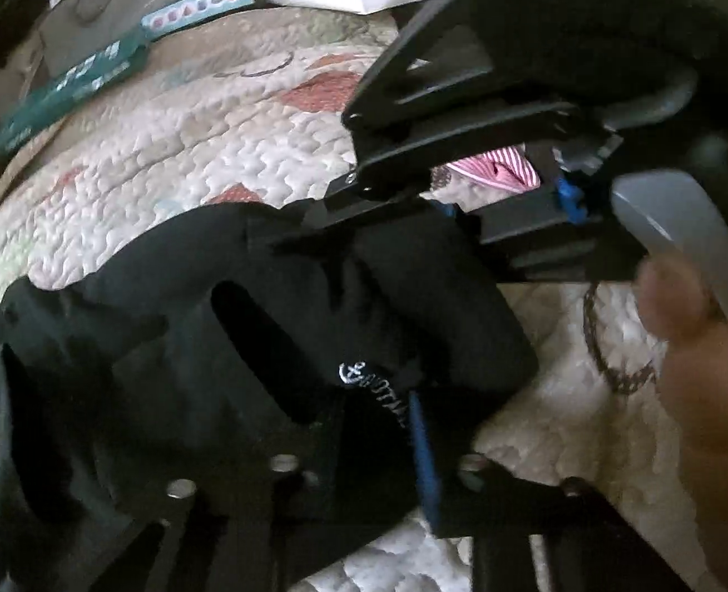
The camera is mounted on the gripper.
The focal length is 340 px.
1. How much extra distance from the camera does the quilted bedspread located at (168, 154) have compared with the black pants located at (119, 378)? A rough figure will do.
0.14 m
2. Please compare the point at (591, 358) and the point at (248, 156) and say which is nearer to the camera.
the point at (591, 358)
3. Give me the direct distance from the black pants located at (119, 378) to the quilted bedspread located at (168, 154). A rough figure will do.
0.24 m
